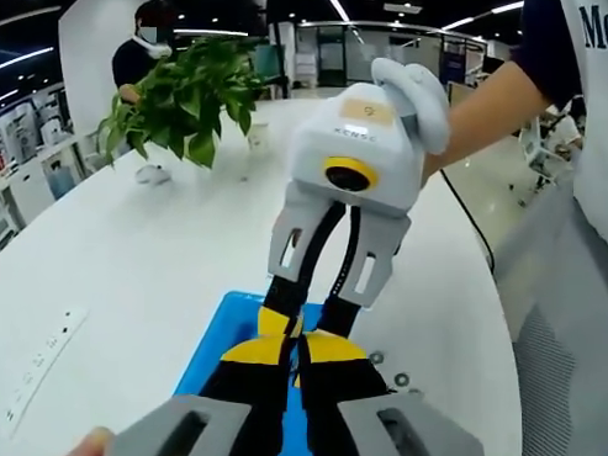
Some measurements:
> Compute the depth of point (429, 329) in camera coordinates. (in cm)
26.5
> How far is the potted plant at (183, 97) from me, looking through this camera? (in cm)
40.3
> Distance from the potted plant at (183, 97) to point (345, 107)? (in cm)
41.8
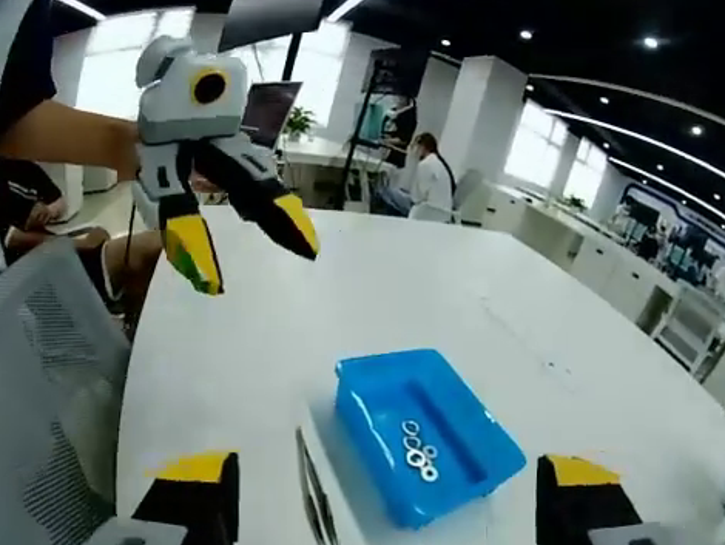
> Compute the depth of the blue container at (428, 431) in camera coordinates. (in cm)
30.4
> How far is point (622, 324) from me, looking through this camera? (in cm)
71.9
> Distance from the blue container at (428, 431) to point (622, 324)? (in cm)
80.4
